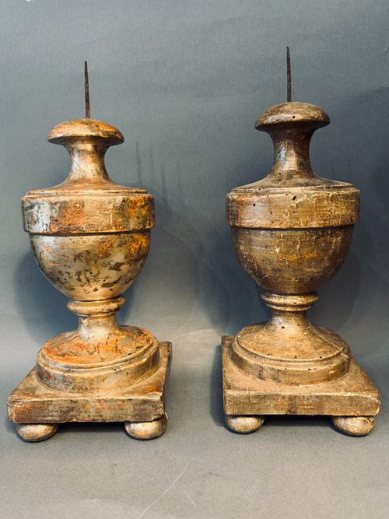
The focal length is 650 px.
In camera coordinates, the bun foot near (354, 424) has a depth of 60.8 cm.
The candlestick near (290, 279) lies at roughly 63.0 cm from the camera.
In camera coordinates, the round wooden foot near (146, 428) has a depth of 61.2 cm.
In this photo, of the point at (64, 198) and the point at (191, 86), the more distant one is the point at (191, 86).
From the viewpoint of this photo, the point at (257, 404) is 61.2 cm away.
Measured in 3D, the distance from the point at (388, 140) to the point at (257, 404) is 37.3 cm.
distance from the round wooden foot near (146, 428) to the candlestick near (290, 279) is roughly 19.7 cm
